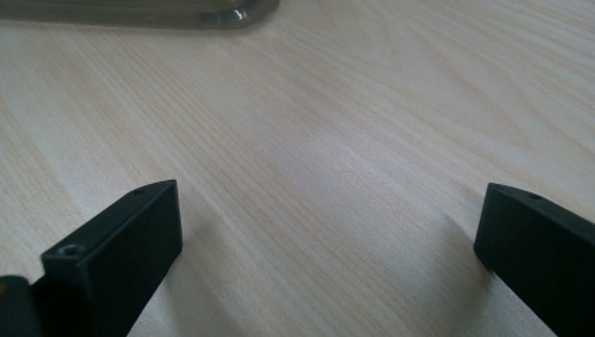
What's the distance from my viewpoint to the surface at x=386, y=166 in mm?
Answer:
109 mm
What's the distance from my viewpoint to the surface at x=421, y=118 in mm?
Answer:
119 mm
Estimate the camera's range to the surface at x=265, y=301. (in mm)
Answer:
89 mm
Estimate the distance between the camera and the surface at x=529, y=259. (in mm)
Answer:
70 mm
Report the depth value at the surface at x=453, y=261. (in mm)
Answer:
94 mm
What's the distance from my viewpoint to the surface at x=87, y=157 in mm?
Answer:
110 mm
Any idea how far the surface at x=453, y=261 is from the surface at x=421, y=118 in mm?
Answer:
55 mm
